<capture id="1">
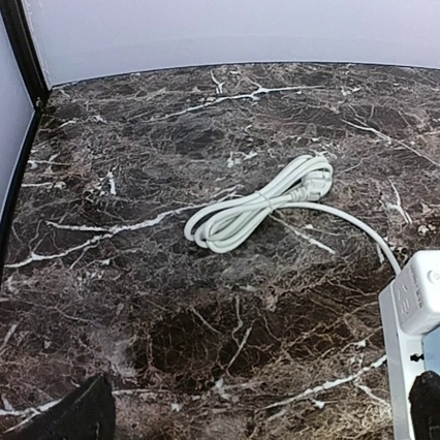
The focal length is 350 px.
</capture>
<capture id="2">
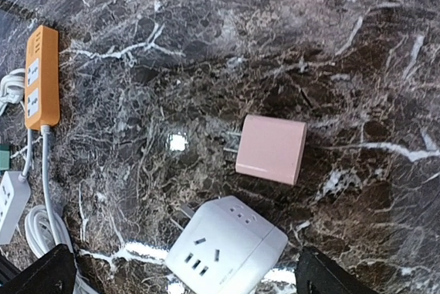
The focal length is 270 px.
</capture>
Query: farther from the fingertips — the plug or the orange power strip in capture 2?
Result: the orange power strip
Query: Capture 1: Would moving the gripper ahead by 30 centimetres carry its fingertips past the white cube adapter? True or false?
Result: true
